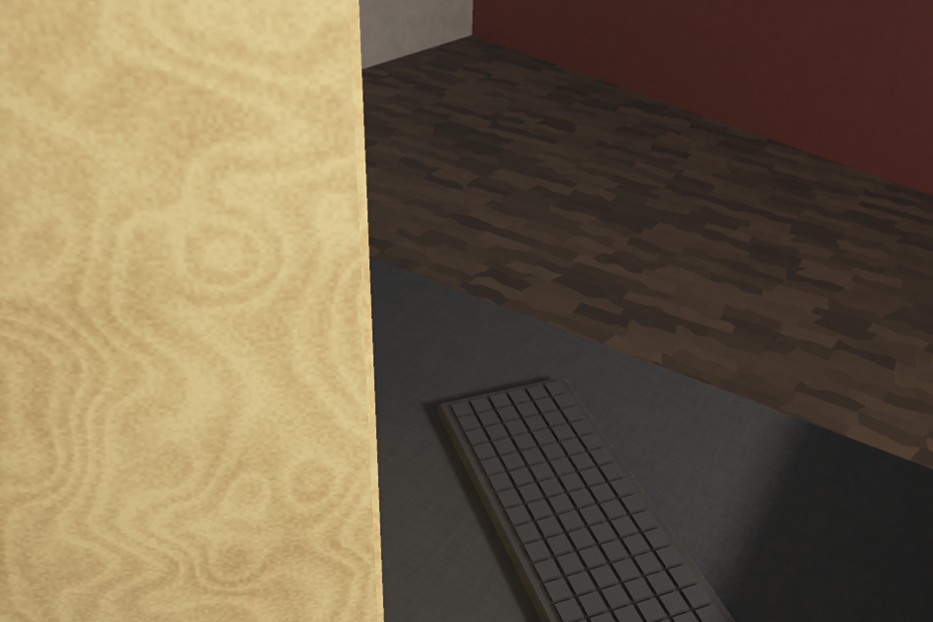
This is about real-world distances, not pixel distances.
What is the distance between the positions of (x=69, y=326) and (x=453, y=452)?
488 mm

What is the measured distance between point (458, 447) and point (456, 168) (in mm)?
2637

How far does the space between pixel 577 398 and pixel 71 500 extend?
52.4 centimetres

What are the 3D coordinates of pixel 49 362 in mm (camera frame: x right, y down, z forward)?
(-164, 20, 347)

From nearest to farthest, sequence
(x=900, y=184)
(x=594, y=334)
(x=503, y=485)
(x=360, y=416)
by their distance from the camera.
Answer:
(x=360, y=416), (x=503, y=485), (x=594, y=334), (x=900, y=184)

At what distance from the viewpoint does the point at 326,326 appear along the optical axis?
36.3 centimetres

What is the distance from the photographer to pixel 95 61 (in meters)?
0.285

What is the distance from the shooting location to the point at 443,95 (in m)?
3.911

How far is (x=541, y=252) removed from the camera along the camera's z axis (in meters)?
2.868

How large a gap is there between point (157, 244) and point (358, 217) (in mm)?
74

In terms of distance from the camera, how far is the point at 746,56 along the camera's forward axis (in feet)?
11.709

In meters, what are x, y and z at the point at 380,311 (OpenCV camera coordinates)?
(-0.094, 0.001, 0.962)

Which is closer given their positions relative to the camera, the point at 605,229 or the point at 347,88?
the point at 347,88

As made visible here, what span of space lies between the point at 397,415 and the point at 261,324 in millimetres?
481

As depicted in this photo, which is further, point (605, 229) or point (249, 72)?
point (605, 229)

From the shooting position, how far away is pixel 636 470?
77.9 centimetres

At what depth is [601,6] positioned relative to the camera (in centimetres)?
395.9

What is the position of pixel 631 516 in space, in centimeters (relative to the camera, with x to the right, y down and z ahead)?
(13.4, 16.7, 71.8)

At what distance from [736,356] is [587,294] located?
47.5 centimetres

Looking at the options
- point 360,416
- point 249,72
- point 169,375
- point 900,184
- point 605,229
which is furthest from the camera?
point 900,184

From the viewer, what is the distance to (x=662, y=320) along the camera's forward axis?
2582 millimetres

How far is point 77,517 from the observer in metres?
0.398
